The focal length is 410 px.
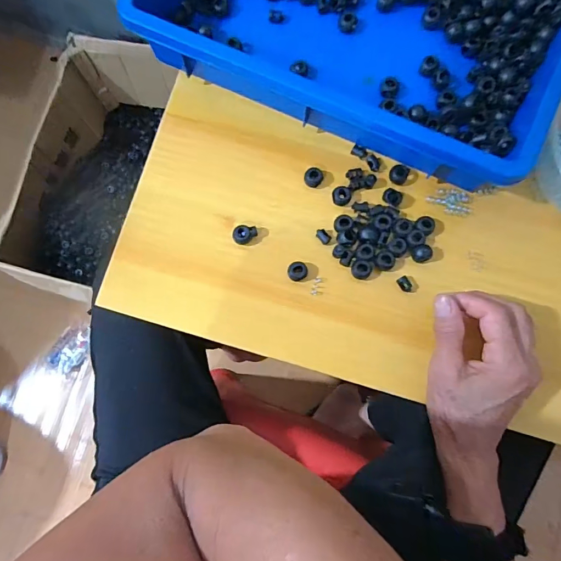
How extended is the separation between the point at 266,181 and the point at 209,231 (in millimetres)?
70

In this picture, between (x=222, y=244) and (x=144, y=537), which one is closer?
(x=144, y=537)

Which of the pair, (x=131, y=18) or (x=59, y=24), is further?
(x=59, y=24)

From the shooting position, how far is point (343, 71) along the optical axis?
0.40 meters

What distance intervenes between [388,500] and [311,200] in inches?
10.70

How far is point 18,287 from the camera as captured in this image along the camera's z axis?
85.0 centimetres

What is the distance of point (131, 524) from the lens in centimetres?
15.2

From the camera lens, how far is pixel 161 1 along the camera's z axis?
15.78 inches

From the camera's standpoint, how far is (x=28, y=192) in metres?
0.69

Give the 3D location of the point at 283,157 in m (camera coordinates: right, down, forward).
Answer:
(0.002, -0.113, 0.389)

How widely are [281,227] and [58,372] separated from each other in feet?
2.07

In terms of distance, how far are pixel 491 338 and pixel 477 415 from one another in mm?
55

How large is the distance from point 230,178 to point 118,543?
1.010 ft

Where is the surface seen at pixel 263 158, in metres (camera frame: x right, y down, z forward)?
(-0.016, -0.113, 0.389)

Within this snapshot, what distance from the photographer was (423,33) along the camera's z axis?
0.40 metres

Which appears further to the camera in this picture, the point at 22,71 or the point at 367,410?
the point at 22,71

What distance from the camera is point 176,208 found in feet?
1.22

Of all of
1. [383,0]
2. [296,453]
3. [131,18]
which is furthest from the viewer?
[296,453]

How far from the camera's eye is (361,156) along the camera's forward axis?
1.251 ft

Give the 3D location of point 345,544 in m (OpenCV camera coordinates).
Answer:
(0.022, 0.088, 0.131)

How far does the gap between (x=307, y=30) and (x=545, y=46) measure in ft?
0.67

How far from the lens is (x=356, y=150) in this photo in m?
0.38

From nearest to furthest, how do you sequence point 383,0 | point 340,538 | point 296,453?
1. point 340,538
2. point 383,0
3. point 296,453
